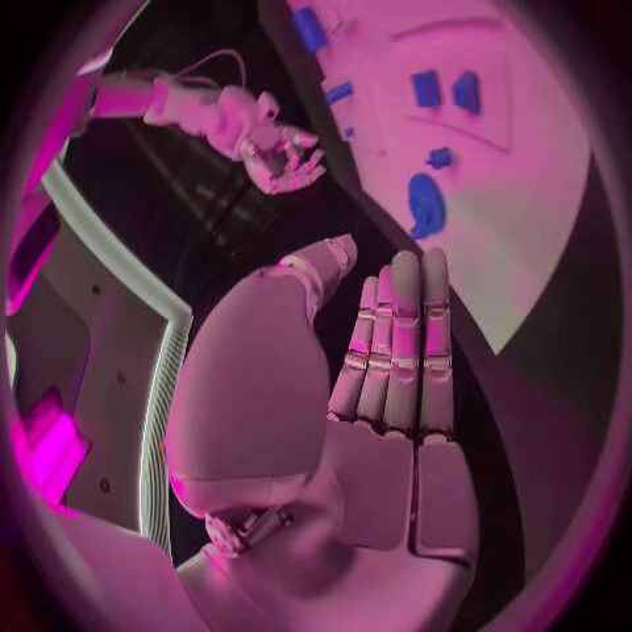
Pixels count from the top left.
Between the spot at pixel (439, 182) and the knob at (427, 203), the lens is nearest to the spot at pixel (439, 182).
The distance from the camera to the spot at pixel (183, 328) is 1259mm.
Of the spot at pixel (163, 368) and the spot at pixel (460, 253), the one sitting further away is the spot at pixel (163, 368).
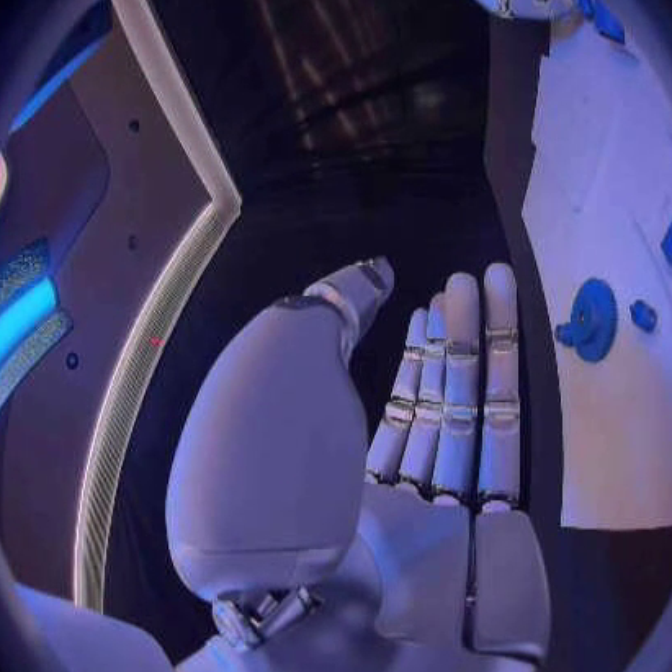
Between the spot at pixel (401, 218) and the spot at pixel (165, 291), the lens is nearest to the spot at pixel (401, 218).
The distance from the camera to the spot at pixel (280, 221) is 1128mm.
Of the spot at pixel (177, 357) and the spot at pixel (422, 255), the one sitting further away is the spot at pixel (177, 357).
